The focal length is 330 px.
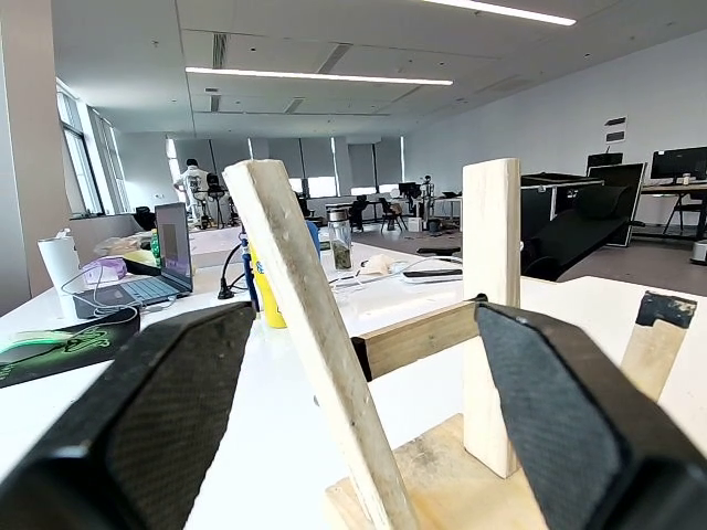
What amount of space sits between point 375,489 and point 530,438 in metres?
0.125

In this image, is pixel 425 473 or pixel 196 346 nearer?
pixel 196 346

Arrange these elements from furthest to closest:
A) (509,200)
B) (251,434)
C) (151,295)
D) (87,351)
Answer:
(151,295)
(87,351)
(251,434)
(509,200)

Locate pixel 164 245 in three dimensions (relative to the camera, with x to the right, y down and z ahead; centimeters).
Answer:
(-61.6, -13.6, 104.9)

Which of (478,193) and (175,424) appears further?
(478,193)

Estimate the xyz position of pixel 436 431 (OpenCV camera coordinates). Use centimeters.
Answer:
(6.3, 11.7, 27.6)

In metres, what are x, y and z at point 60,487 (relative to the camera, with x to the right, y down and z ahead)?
(-0.040, 0.026, 0.044)

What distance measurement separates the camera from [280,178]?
5.56 inches

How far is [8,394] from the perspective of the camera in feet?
1.473

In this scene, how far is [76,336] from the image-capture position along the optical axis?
64.3 cm

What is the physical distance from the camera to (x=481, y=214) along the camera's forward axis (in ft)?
0.750

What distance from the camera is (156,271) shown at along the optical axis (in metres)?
1.178

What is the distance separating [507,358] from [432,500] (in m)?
0.183

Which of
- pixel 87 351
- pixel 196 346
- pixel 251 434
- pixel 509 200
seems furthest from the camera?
pixel 87 351

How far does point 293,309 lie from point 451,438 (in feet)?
0.618

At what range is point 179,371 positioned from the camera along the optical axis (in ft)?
0.212

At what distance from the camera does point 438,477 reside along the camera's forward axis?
0.233m

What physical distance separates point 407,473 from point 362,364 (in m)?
0.113

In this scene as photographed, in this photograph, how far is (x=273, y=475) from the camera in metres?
0.274

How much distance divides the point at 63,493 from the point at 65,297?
120.3 cm

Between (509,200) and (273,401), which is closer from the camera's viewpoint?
(509,200)

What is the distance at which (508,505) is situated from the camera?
0.209 meters
